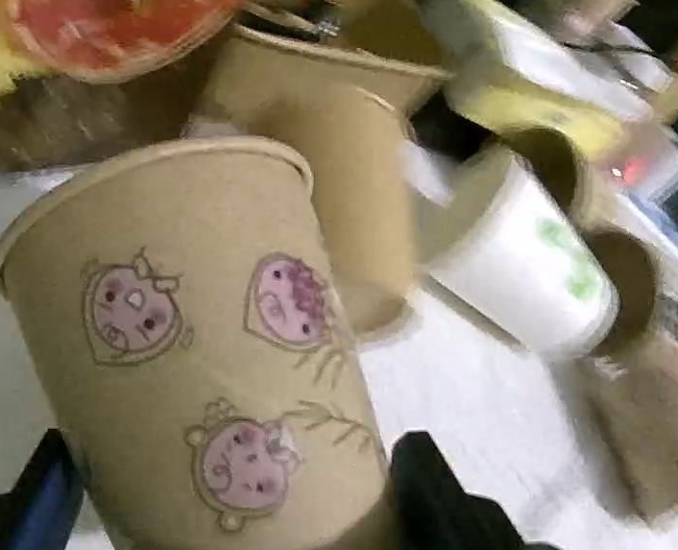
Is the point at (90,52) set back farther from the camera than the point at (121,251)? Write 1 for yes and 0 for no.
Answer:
1
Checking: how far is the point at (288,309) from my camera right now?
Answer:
about 9.2 cm
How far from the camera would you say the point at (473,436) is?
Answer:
about 25.0 cm
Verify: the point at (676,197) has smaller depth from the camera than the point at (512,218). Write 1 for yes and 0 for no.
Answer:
0
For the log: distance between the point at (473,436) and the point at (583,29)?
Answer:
about 36.3 cm
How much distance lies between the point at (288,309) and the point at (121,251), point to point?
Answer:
about 2.7 cm
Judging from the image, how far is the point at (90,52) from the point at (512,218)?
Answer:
about 18.7 cm
